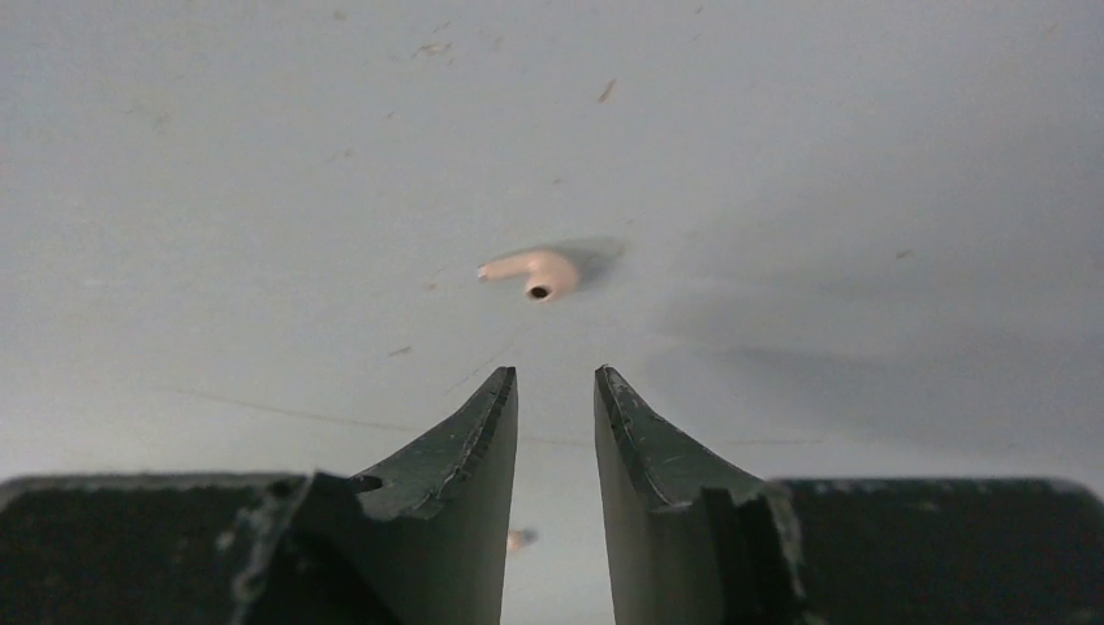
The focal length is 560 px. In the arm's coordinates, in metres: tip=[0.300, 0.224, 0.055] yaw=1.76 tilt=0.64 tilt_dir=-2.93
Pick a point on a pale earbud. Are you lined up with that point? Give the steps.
Pale earbud: pixel (553, 274)
Where the gripper would land if it went straight down: (557, 334)
Offset right in the picture ≈ -0.001 m
Offset up in the picture ≈ 0.022 m
Picture right, in the arm's axes = (cos(yaw), sin(yaw)) = (cos(1.76), sin(1.76)) = (-0.188, 0.982)
Picture up, in the arm's axes = (-sin(yaw), cos(yaw)) = (-0.982, -0.188)
Move = offset right * picture right + offset up * picture up = -0.001 * (-0.188, 0.982) + 0.022 * (-0.982, -0.188) = (-0.021, -0.005) m
New position = tip + move = (0.300, 0.224) + (-0.021, -0.005) = (0.279, 0.219) m
Length of the move = sqrt((-0.021)^2 + (-0.005)^2) = 0.022 m
Lined up (within 0.02 m)? 0.022 >= 0.02, so no
